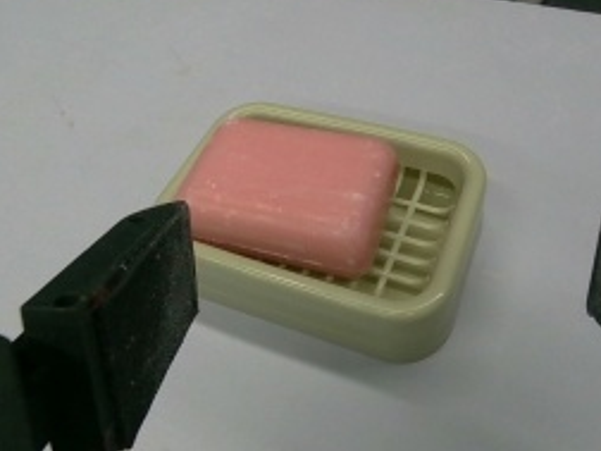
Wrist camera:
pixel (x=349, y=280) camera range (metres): 0.192
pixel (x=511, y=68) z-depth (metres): 0.274
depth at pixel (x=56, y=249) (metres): 0.251
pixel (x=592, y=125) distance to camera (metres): 0.241
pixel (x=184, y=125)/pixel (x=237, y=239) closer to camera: pixel (x=237, y=239)
